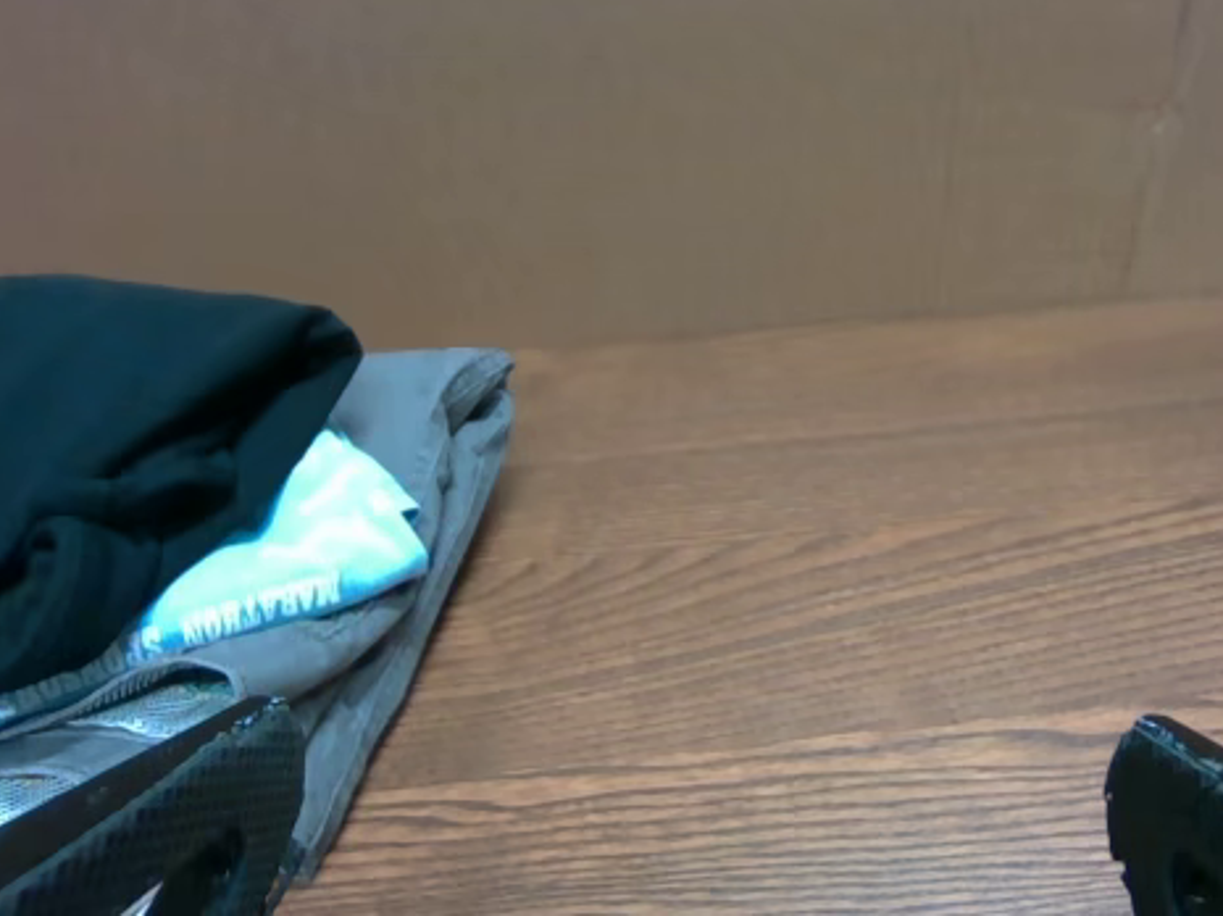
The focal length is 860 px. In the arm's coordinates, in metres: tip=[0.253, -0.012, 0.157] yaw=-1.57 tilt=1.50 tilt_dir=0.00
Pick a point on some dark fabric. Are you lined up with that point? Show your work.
Dark fabric: pixel (98, 411)
Spot straight below the gripper: below the image
Gap right in the image ≈ -0.208 m
Gap up in the image ≈ 0.184 m
Image right, in the arm's axes = (cos(yaw), sin(yaw)) = (cos(-1.57), sin(-1.57)) = (0.001, -1.000)
Image up, in the arm's axes = (-sin(yaw), cos(yaw)) = (1.000, 0.001)
Move = gap right · image right + gap up · image up = -0.208 · (0.001, -1.000) + 0.184 · (1.000, 0.001) = (0.184, 0.208) m
Target = tip + move = (0.253, -0.012) + (0.184, 0.208) = (0.437, 0.196) m
Length of the move = √(0.184² + 0.208²) = 0.278 m
Lined up (within 0.02 m)? 0.278 ≥ 0.02, so no
